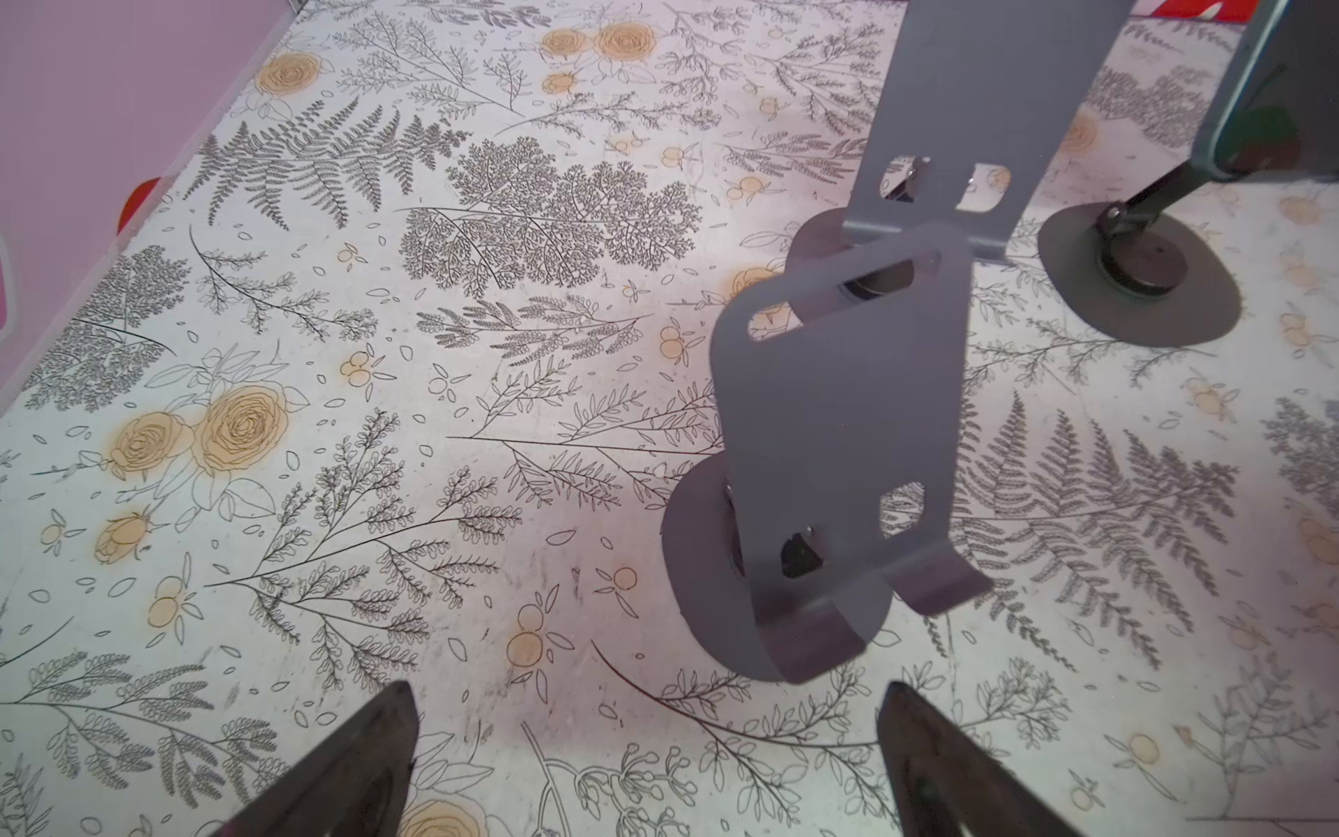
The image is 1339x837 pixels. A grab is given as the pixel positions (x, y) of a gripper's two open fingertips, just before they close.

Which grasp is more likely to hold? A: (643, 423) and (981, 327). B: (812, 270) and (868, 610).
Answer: A

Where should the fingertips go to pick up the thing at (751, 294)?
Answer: [[668, 453], [996, 378]]

